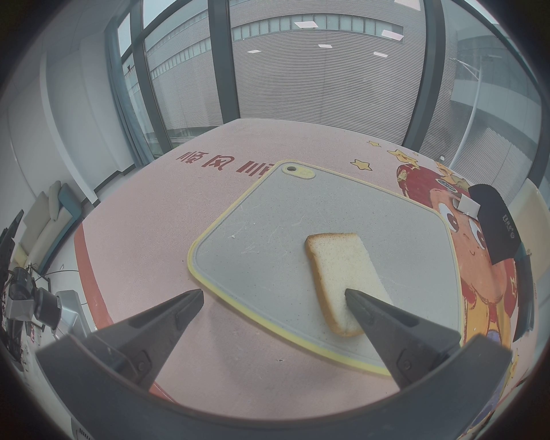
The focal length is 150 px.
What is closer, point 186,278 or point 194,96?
point 186,278

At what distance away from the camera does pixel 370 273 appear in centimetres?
9.7

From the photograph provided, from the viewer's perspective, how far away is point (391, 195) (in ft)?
0.555

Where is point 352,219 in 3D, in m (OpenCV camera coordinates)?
(0.080, -0.001, 0.143)

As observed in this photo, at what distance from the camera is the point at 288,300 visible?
0.096 m

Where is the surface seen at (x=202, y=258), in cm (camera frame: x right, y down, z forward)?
(-6.2, 3.3, 11.9)

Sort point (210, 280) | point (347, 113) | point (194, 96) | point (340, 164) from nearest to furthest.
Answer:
1. point (210, 280)
2. point (340, 164)
3. point (347, 113)
4. point (194, 96)

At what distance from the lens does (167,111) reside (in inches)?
58.46

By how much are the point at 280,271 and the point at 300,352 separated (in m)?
0.058

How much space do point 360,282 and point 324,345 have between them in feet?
0.163

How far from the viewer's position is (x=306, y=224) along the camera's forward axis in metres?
0.141

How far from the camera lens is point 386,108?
2.323 feet

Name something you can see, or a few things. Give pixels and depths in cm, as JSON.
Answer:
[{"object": "bread", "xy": [344, 275], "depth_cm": 9.7}]

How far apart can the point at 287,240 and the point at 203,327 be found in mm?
95

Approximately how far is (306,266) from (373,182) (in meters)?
0.171

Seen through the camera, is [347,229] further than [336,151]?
No

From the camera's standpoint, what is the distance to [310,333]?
0.081m

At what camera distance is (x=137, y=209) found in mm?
171
